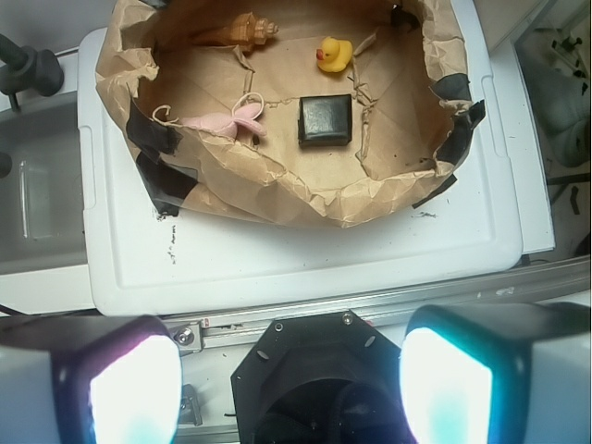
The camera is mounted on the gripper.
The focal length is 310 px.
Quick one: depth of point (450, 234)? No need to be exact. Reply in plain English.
30 centimeters, roughly.
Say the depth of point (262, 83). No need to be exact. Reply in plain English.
Point (262, 83) sits about 30 centimeters away.
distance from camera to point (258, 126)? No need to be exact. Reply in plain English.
About 27 centimeters from the camera.
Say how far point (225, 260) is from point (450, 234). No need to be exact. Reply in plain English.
Around 22 centimeters, point to point.
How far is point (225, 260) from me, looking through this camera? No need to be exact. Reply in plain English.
Somewhere near 29 centimeters.
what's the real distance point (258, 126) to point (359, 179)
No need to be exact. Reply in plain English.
My estimate is 11 centimeters.
